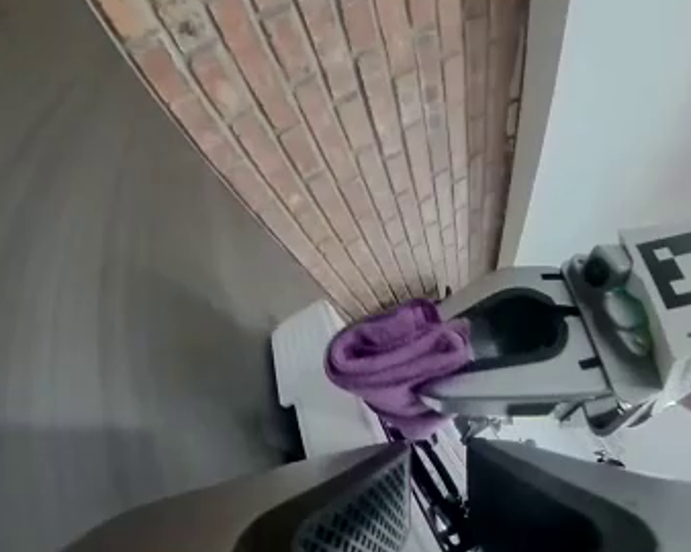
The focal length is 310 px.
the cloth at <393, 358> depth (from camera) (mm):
142
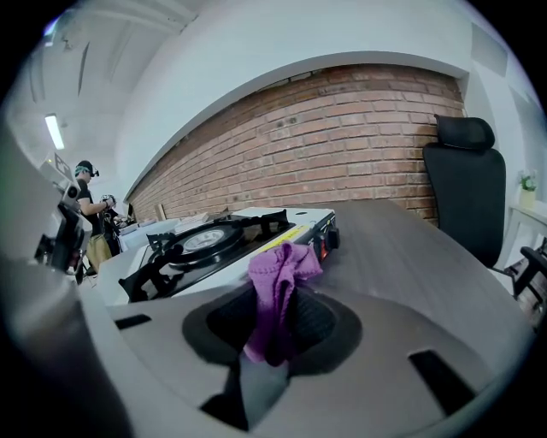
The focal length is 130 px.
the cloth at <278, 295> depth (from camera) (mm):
89
